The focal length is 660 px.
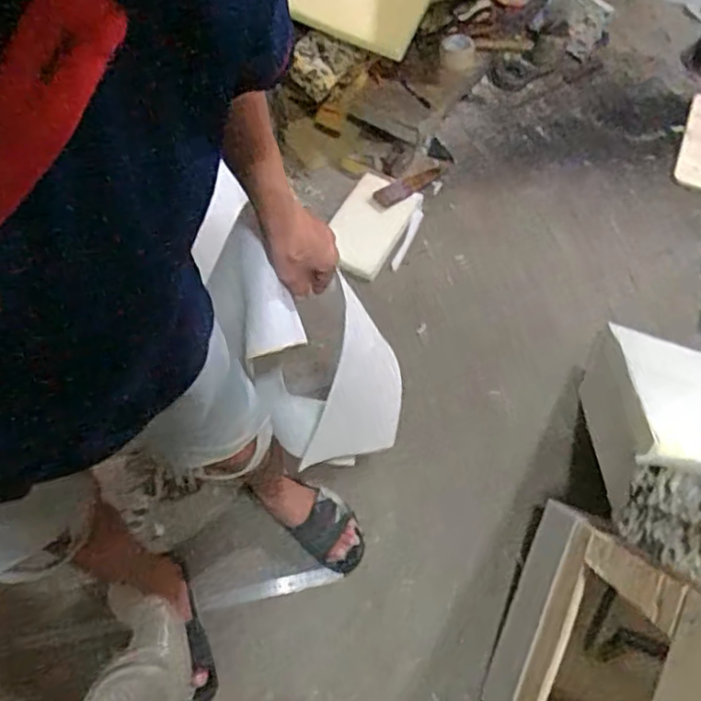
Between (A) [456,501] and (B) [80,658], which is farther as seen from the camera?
(A) [456,501]

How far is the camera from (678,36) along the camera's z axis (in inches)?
88.82

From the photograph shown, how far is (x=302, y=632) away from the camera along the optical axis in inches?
48.00

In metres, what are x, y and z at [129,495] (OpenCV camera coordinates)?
(-0.432, 0.283, 1.287)

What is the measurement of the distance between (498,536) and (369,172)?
0.986 metres

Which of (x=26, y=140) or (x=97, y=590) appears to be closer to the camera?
(x=26, y=140)

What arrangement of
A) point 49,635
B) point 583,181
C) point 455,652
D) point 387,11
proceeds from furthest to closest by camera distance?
point 583,181
point 387,11
point 455,652
point 49,635

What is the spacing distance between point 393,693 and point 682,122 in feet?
5.994

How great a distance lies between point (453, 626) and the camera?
1.230 meters

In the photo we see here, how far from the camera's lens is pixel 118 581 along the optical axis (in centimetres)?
114.9

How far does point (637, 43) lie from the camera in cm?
221.4

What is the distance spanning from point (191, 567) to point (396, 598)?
1.295ft

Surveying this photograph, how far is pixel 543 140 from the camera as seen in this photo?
2014mm

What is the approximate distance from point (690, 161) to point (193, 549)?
1720 mm

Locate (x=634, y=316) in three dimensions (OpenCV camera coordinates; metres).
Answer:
(0.700, -0.083, 1.626)

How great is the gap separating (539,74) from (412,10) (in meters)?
0.742

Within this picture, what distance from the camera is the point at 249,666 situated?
3.840 ft

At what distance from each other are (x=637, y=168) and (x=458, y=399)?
3.180ft

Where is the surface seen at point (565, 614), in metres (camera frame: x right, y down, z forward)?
(0.281, 0.346, 0.862)

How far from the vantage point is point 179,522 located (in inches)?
50.94

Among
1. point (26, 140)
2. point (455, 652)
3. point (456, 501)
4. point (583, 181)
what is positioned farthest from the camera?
point (583, 181)

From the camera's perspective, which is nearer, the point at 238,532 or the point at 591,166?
the point at 238,532

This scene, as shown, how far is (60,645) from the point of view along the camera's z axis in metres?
1.046
